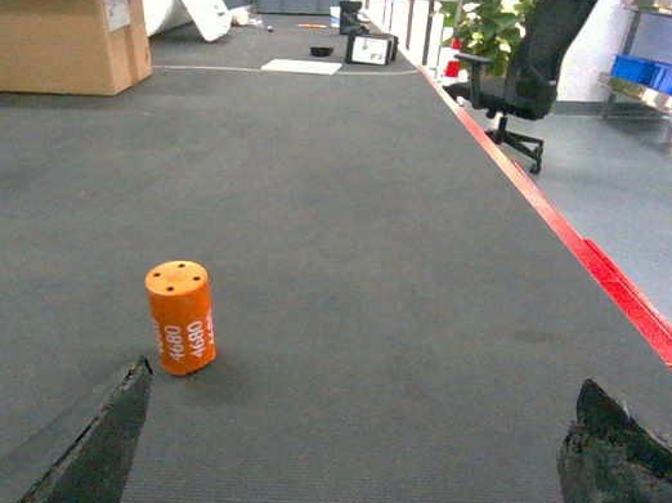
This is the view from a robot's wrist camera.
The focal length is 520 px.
(1) Would you mind estimating how wide the orange cap near <180, 317> is?
Solution: Approximately 4.3 cm
(2) Give the depth of the red strip near <613, 284> relative to the camera.
Solution: Approximately 54.8 cm
(3) Before I go further, how long is the orange cap near <180, 317>?
Solution: Approximately 8.7 cm
